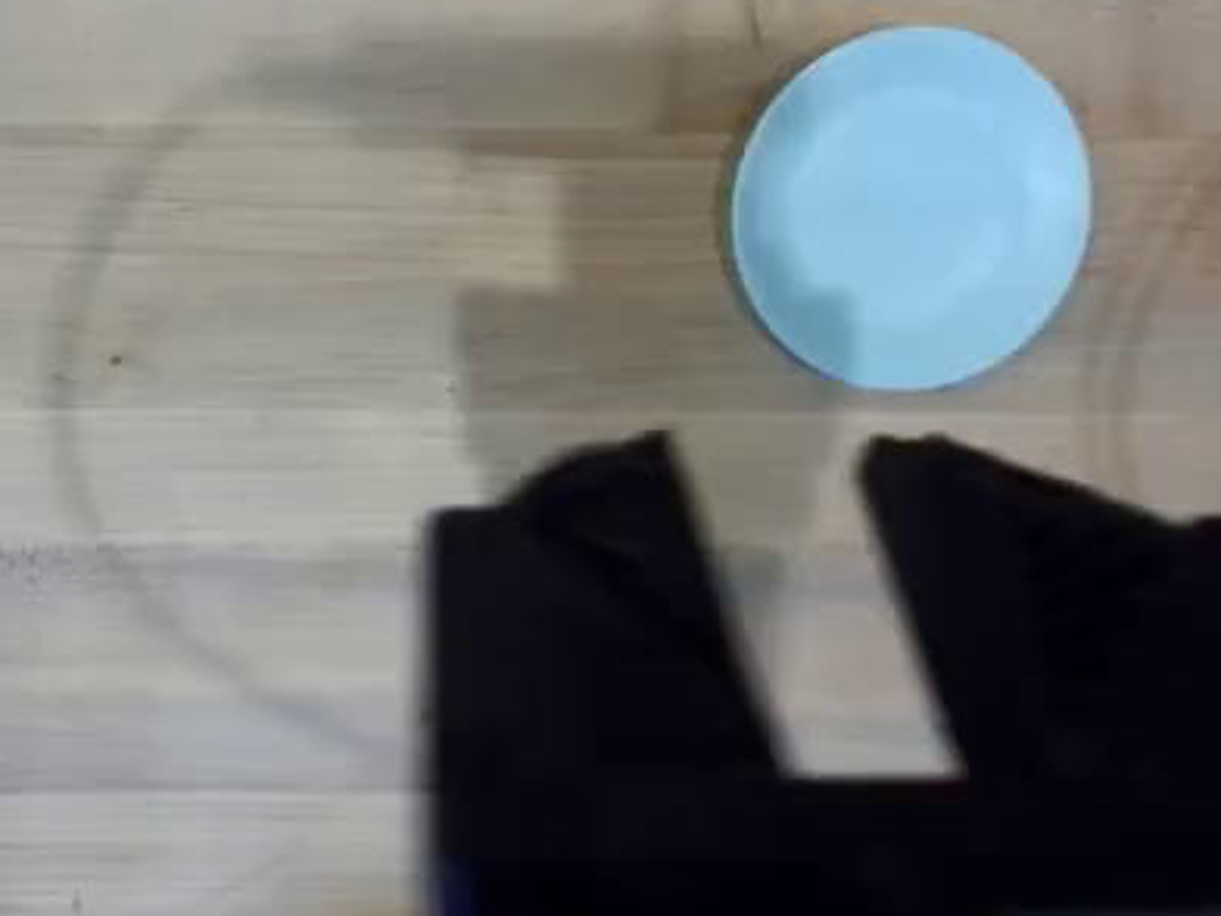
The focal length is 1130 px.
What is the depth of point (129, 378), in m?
0.374
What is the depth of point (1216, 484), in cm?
38.7
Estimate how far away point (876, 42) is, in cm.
35.4
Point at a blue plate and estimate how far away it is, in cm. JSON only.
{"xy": [914, 204], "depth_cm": 36.4}
